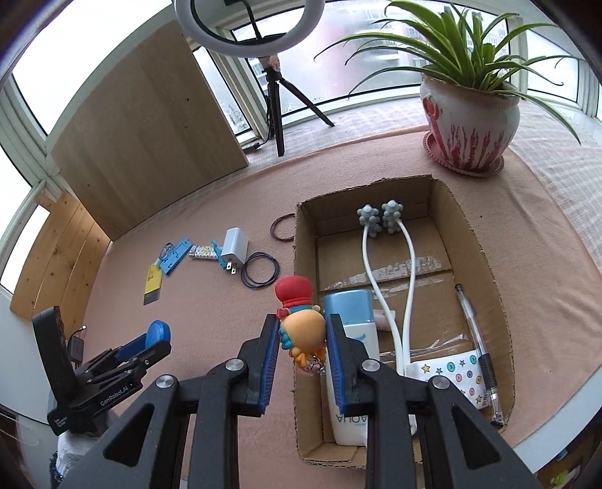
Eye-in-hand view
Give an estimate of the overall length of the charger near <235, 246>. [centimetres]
6.7 centimetres
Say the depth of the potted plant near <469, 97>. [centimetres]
17.0 centimetres
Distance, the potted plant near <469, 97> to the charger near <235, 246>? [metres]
0.369 metres
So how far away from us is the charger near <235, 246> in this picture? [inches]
12.2 inches
